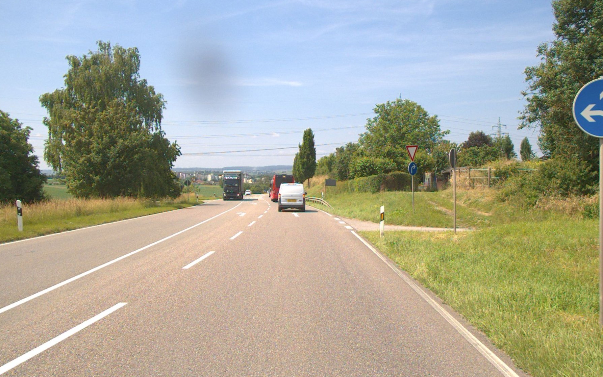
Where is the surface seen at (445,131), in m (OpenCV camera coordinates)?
(19.66, -7.34, 74.26)

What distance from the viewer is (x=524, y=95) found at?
82.2 ft

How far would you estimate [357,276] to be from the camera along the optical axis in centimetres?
975

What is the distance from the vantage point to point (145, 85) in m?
52.7

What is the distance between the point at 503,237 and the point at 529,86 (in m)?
13.3

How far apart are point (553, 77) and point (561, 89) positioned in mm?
601

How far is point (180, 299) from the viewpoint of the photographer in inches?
301

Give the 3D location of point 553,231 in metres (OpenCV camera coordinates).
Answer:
(6.02, 0.98, 12.95)

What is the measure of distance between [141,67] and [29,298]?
48.3 metres

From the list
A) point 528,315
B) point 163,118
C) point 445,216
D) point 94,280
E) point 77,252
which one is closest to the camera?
point 528,315

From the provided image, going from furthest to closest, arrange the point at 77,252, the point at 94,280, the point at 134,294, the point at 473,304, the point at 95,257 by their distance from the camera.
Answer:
the point at 77,252 > the point at 95,257 > the point at 94,280 > the point at 134,294 > the point at 473,304

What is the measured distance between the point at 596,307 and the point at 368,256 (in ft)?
20.7

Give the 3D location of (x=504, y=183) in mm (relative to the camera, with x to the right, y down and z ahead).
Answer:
(9550, -206, 25601)

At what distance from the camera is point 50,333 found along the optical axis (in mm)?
5810

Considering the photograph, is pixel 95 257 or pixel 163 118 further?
pixel 163 118

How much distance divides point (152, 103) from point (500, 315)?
166 ft

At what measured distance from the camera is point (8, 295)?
26.3 ft

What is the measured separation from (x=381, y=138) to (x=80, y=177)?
146 ft

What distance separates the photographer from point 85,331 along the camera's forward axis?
589 centimetres

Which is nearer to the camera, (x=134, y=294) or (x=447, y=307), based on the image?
(x=447, y=307)

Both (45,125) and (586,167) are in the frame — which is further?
(45,125)

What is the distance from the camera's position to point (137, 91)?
5365 centimetres

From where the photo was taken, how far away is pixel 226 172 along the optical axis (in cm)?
7908
